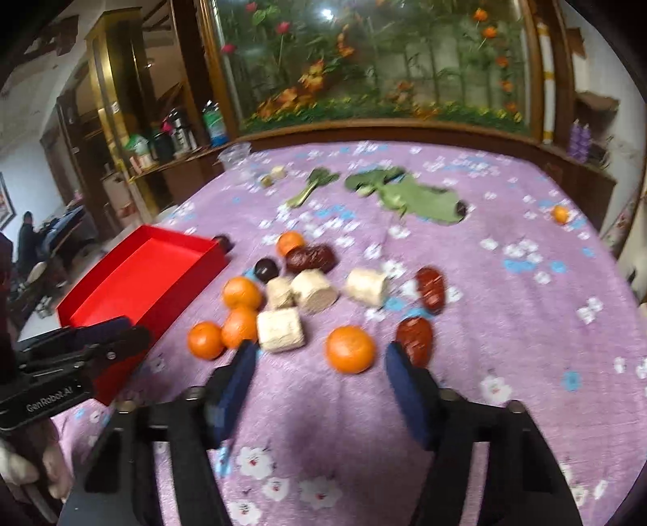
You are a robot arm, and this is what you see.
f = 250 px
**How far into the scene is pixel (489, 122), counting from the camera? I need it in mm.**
Roughly 877 millimeters.

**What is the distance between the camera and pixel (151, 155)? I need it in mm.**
Roughly 1300 millimeters.

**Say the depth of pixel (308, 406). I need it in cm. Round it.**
Roughly 16 centimeters.

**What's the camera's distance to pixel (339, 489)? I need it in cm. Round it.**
Roughly 11 centimeters.

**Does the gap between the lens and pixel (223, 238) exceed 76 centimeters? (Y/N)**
N.

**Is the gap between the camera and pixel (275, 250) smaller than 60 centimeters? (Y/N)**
Y.

